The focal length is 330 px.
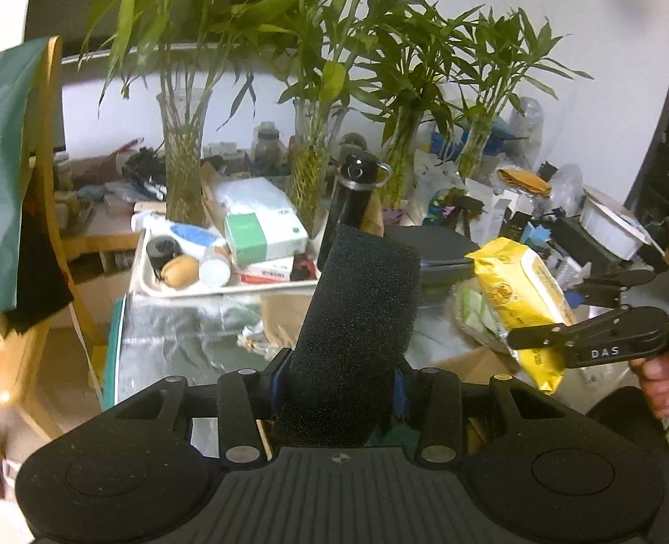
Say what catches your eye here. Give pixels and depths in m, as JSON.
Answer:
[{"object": "black flask", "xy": [352, 192], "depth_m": 0.536}]

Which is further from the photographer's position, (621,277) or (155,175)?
(155,175)

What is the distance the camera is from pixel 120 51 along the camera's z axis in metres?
0.311

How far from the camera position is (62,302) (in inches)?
19.50

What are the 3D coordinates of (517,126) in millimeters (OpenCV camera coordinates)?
(811, -653, 1206)

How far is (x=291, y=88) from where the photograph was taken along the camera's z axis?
1.888 feet

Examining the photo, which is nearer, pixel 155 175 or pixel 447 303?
pixel 447 303

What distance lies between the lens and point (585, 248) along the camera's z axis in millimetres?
660

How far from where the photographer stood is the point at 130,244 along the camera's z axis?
745mm

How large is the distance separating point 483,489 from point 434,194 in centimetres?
80.9

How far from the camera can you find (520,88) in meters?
1.189

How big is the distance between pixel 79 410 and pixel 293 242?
813 millimetres

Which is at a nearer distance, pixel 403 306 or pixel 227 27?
pixel 403 306

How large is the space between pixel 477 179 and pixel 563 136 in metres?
0.739

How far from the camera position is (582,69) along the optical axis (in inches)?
36.00

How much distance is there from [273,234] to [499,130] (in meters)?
1.071

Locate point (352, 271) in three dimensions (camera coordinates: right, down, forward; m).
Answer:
(0.007, 0.000, 0.135)

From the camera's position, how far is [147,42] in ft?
1.038
